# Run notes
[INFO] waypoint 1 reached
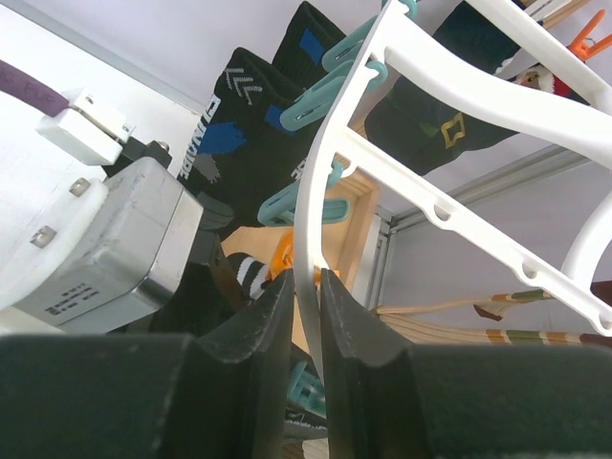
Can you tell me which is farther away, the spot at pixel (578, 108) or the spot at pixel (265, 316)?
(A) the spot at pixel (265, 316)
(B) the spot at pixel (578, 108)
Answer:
B
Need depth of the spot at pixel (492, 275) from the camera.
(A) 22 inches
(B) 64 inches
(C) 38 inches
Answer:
A
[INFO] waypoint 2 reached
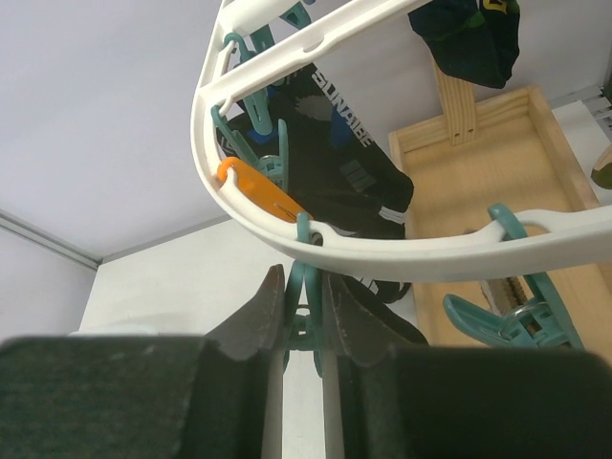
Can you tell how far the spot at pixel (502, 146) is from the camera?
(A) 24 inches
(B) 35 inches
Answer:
A
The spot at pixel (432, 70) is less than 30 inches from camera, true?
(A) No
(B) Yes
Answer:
B
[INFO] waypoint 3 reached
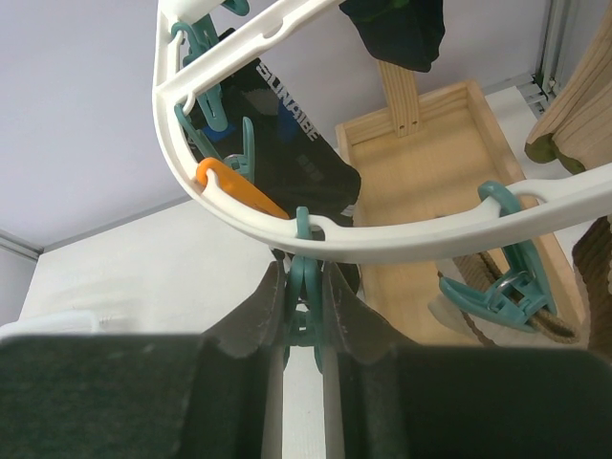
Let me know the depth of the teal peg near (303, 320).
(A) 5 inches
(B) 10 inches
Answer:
A
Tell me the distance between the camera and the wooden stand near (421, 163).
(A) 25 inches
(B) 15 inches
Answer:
A
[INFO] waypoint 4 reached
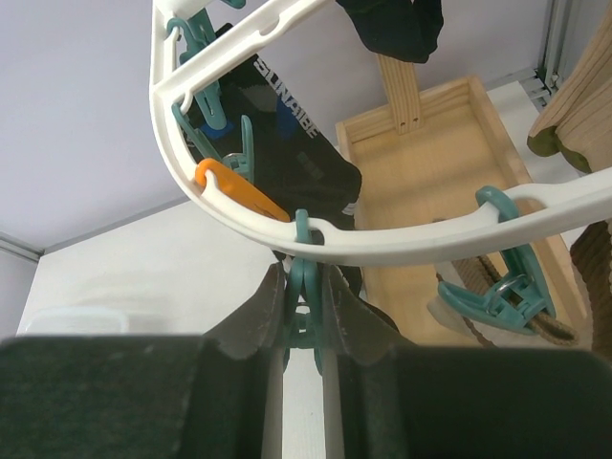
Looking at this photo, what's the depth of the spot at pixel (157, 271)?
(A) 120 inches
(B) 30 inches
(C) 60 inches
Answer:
B
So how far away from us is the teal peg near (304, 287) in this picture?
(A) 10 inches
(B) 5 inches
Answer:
B
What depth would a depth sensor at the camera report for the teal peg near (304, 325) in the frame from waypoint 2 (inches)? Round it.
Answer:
5 inches.
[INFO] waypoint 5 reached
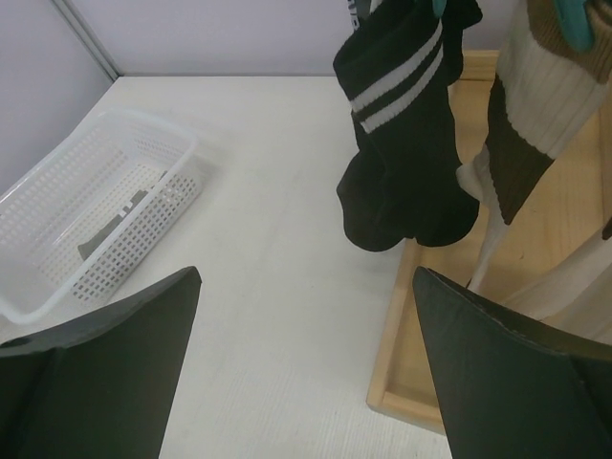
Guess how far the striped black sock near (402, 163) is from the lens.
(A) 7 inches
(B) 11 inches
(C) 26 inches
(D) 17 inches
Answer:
B
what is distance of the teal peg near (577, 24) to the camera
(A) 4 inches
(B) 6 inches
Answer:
B
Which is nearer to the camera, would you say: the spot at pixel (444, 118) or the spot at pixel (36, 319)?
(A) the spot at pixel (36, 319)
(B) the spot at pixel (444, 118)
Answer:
B
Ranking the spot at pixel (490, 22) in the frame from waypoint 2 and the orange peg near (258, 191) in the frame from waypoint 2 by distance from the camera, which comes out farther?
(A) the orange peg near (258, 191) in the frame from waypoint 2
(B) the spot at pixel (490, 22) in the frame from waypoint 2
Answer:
B
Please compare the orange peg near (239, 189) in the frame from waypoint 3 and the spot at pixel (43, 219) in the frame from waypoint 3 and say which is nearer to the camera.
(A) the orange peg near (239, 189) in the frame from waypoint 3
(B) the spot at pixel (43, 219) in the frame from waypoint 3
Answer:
A
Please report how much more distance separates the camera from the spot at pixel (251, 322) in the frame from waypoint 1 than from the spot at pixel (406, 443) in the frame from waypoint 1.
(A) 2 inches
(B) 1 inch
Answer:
A
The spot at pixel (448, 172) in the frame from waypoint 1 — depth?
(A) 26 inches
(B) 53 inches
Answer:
A
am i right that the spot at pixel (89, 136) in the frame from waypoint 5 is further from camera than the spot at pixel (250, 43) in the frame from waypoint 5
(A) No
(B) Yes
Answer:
A
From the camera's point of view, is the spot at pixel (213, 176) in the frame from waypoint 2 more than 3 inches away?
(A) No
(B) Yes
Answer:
B
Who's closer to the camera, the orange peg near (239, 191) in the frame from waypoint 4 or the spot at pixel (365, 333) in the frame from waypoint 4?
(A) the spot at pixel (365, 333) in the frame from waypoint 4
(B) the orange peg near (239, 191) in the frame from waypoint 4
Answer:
A
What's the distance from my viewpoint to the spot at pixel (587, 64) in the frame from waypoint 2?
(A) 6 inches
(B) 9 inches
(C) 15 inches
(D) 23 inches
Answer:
D
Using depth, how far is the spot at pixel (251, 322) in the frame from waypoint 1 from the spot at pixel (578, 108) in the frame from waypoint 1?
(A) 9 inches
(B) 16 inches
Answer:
A
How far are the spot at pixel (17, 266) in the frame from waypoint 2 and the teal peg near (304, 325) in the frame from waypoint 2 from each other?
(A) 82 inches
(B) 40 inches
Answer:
B
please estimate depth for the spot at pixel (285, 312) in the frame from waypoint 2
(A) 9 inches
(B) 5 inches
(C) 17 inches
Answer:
B
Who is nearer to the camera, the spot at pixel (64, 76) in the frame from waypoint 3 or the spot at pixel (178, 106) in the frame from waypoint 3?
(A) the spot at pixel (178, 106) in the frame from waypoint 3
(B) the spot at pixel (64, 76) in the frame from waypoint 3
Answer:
A
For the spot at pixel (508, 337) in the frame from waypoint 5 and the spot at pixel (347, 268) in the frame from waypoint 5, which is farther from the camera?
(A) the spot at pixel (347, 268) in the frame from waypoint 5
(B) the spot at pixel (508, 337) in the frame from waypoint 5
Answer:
A
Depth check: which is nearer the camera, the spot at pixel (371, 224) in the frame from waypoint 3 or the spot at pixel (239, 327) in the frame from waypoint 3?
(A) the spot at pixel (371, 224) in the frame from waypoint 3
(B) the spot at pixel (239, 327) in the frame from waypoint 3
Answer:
B
